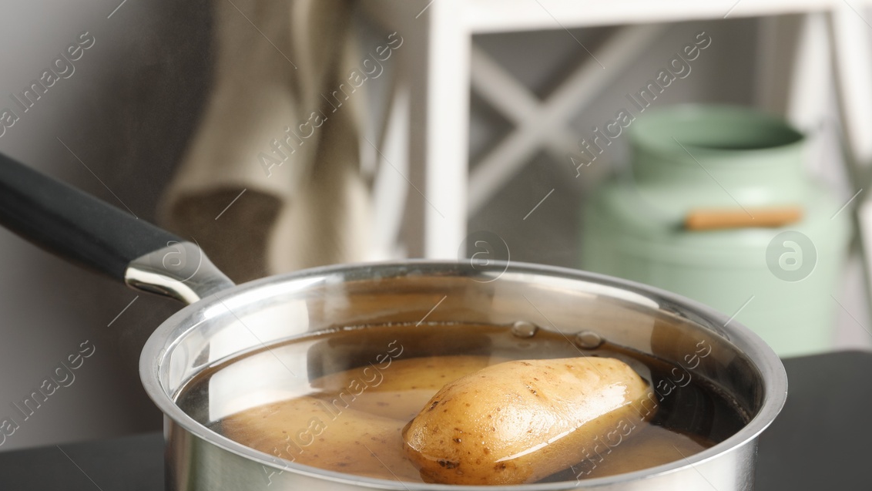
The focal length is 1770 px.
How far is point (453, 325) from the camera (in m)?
0.587
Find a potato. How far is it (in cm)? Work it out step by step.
Position in the image: (526, 421)
Edges: (405, 450), (649, 388)
Apparent size = sqrt((649 - 405)^2 + (450 - 388)^2) = 252 px
Actual size ≈ 7.4 cm
Depth = focal length * actual size / apparent size = 1770 * 7.4 / 252 = 52.0 cm
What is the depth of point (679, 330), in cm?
54.4
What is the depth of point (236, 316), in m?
0.553
